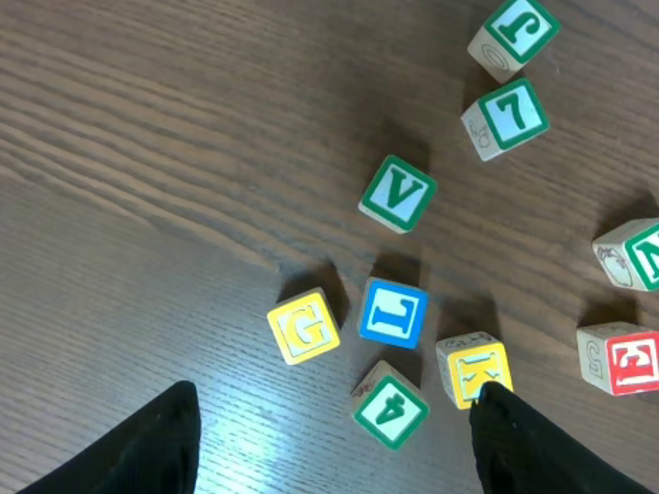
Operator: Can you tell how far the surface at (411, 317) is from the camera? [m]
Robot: That's 0.236 meters.
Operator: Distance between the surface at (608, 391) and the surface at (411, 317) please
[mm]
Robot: ~112 millimeters
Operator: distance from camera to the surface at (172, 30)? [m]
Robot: It's about 0.268 meters away.
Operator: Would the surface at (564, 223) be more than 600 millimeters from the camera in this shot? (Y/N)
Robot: N
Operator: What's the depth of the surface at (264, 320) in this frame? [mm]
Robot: Somewhere near 268 millimeters.
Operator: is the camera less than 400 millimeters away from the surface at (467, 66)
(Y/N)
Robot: Y
